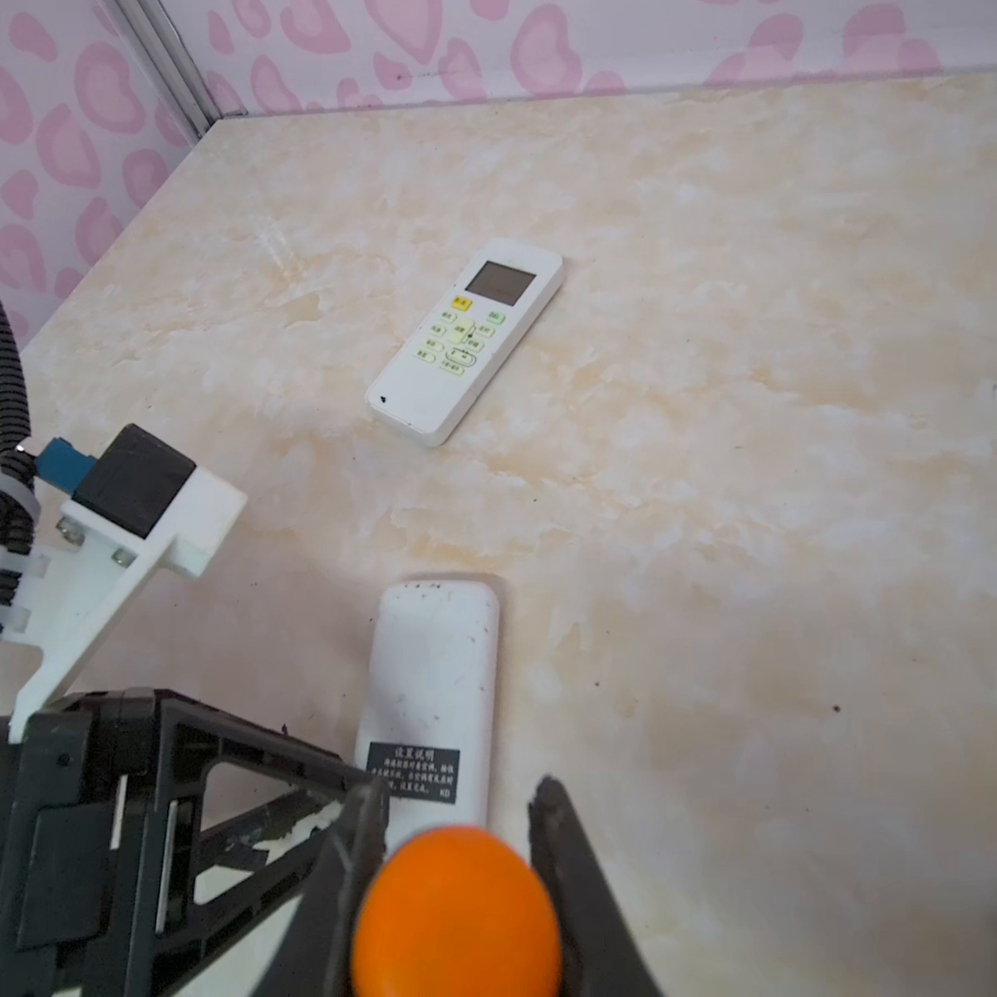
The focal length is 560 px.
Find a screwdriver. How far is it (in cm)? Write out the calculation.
Location: (456, 923)
Endpoints: (360, 911), (554, 911)
Size in pixels = 554 − 360 = 194 px
Actual size ≈ 2.4 cm
Depth = focal length × actual size ÷ size in pixels = 560 × 2.4 ÷ 194 = 6.9 cm
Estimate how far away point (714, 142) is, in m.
0.35
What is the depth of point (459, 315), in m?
0.32
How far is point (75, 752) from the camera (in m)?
0.13
